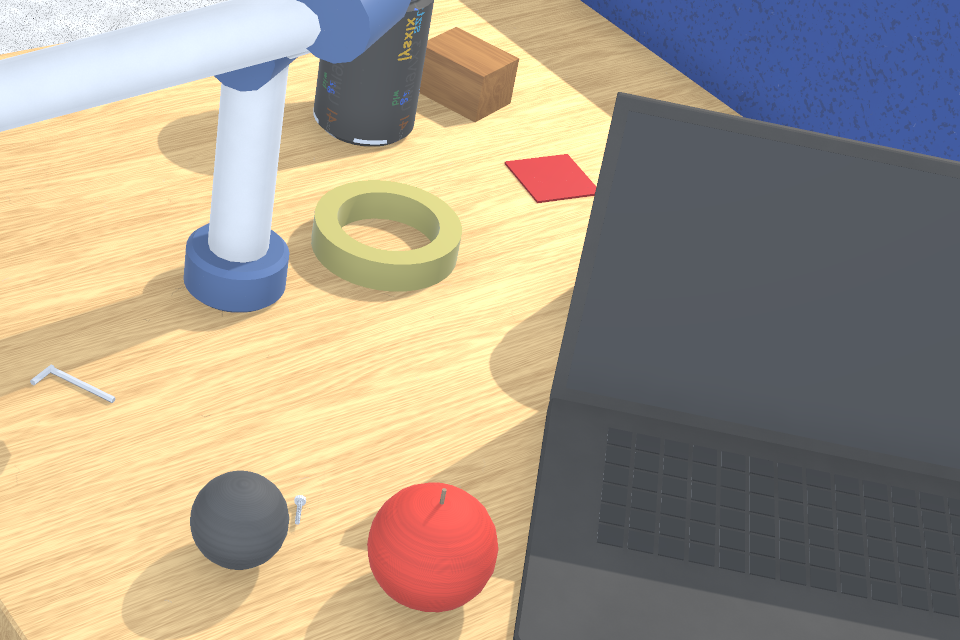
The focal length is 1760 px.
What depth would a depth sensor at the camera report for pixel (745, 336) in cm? Roughly 115.4 centimeters.
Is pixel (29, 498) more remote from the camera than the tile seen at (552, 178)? No.
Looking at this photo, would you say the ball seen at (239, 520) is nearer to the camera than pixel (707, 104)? Yes.
